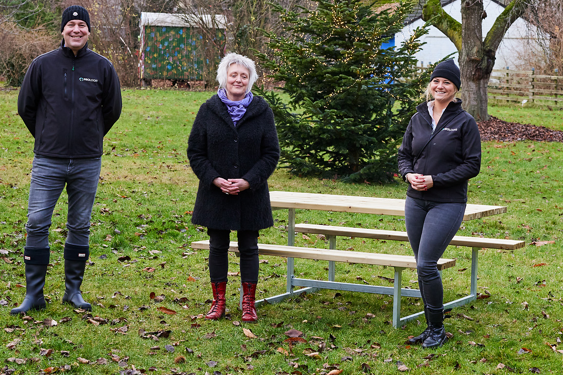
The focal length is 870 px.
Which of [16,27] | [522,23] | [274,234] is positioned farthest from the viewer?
[522,23]

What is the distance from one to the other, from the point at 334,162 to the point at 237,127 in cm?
751

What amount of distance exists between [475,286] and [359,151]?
6400 mm

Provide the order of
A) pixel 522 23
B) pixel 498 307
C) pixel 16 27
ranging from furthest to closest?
pixel 522 23
pixel 16 27
pixel 498 307

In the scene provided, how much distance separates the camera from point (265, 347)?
19.4 feet

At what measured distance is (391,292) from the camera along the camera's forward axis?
6.64 metres

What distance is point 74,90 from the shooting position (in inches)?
248

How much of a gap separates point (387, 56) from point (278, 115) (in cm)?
185

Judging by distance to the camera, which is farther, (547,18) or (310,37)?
(547,18)

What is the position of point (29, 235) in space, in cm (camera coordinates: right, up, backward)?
(-179, -34, -640)

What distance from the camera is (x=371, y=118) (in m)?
12.9

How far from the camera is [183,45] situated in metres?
33.3

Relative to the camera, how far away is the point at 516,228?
1029 centimetres

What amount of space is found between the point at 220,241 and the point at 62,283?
5.75 ft

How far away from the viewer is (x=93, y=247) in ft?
28.9

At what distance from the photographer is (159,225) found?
32.3ft

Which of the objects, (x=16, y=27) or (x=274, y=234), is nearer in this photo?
(x=274, y=234)

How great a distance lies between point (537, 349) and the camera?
5.83 metres

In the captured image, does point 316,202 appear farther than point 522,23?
No

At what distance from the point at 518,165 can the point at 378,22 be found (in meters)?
4.94

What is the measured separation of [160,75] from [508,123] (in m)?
15.9

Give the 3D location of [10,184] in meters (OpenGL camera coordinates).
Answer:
(-3.56, 0.05, -11.78)

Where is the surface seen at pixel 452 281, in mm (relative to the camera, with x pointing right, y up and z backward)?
(1558, -851, -7851)
